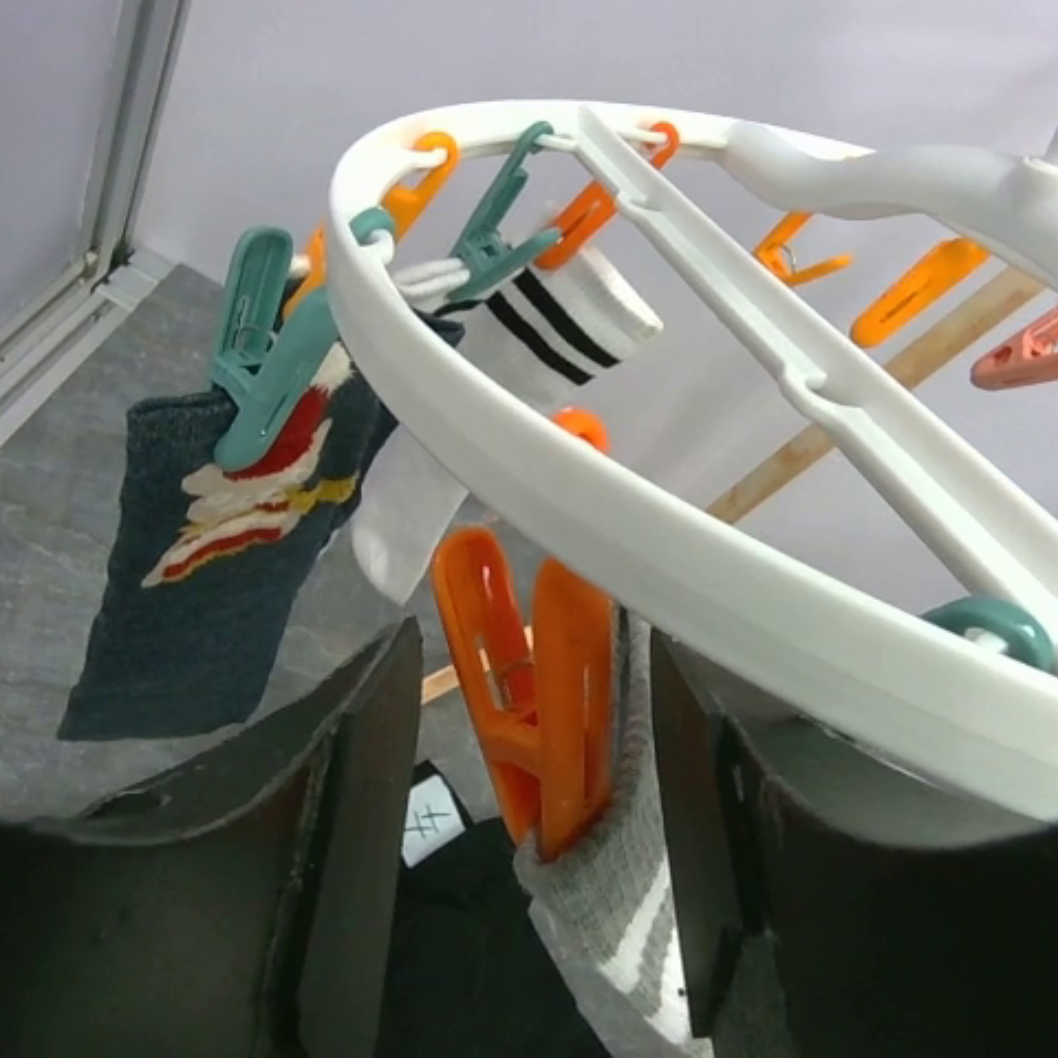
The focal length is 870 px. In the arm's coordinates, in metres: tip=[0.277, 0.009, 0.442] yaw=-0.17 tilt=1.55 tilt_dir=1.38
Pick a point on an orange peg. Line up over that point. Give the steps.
Orange peg: at (541, 686)
Spot straight below the gripper: (116, 1006)
Error right in the image ~ -0.005 m, after correcting for the viewing angle (in raw pixels, the point is right of the landing spot)
Error up in the image ~ -0.014 m, after correcting for the viewing angle (in raw pixels, the point is above the landing spot)
Image right, in the arm's axes = (cos(yaw), sin(yaw)) = (cos(-0.17), sin(-0.17)) = (0.986, -0.169)
Image up, in the arm's axes = (-sin(yaw), cos(yaw)) = (0.169, 0.986)
Move = error right * image right + error up * image up = -0.005 * (0.986, -0.169) + (-0.014) * (0.169, 0.986) = (-0.007, -0.013) m
Goal = tip + move = (0.277, 0.009) + (-0.007, -0.013) = (0.270, -0.004) m
Distance to move = sqrt((-0.007)**2 + (-0.013)**2) = 0.015 m
Lined up before moving (within 0.02 m)? 0.015 < 0.02, so yes
